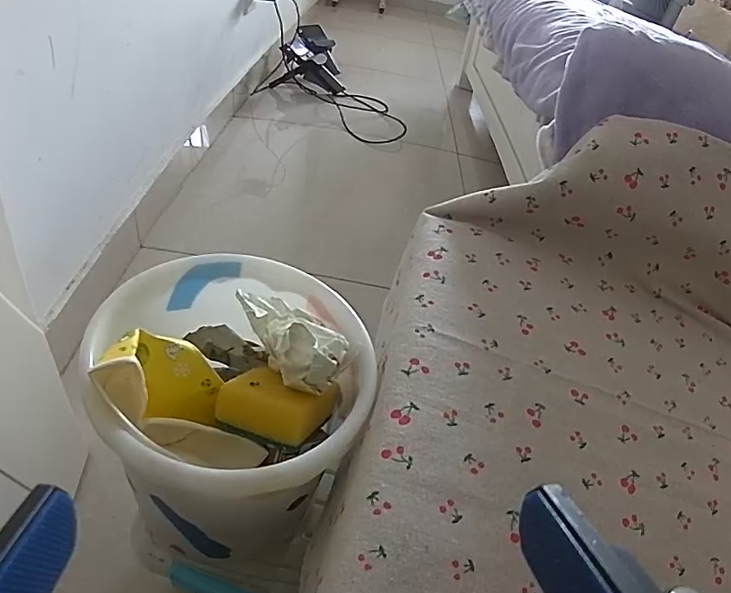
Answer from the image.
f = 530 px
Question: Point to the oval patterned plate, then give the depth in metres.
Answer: I don't see the oval patterned plate anywhere in the frame.

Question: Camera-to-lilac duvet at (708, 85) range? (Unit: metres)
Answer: approximately 0.373 m

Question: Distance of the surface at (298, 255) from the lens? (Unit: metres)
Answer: approximately 0.902 m

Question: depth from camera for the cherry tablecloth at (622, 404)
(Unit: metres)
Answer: approximately 0.331 m

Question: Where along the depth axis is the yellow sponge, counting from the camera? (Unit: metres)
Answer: approximately 0.312 m

